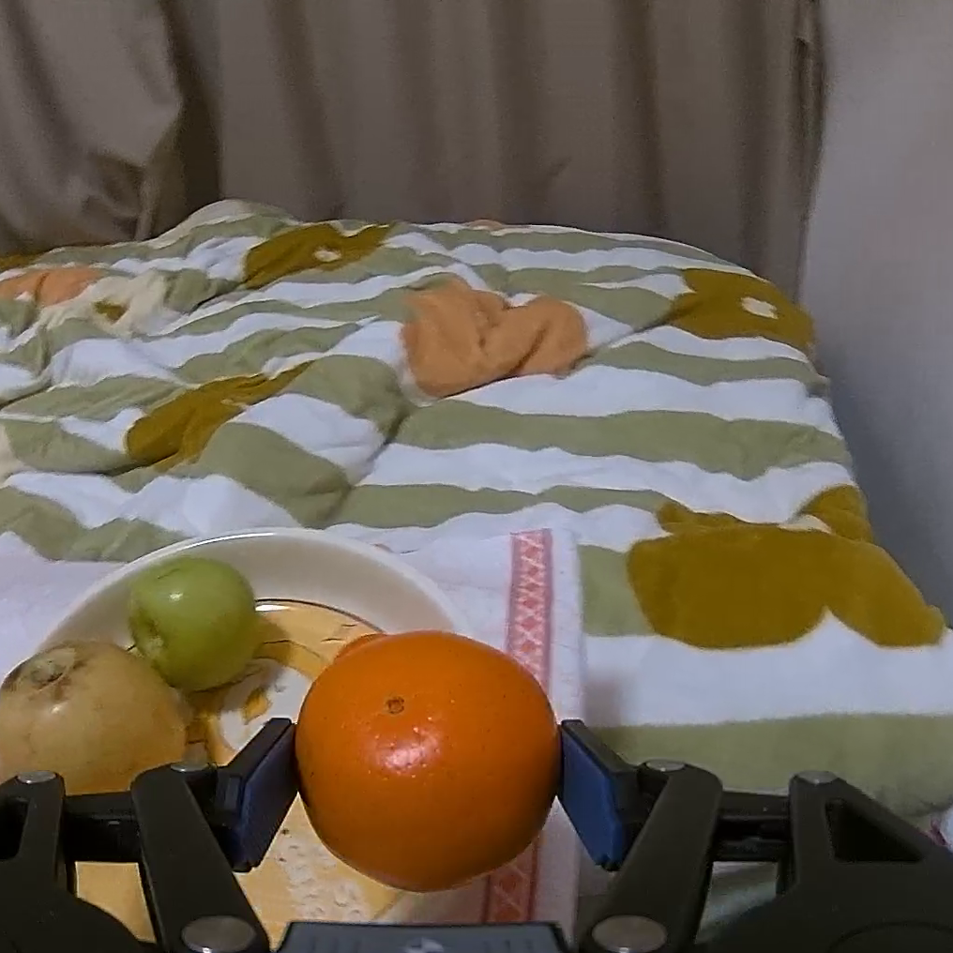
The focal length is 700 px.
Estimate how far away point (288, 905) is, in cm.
21.6
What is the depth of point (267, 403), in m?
0.688
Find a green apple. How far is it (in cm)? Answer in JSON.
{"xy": [195, 627], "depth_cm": 25.2}
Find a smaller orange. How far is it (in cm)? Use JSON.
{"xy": [424, 736], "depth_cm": 11.7}
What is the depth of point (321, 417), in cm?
67.5
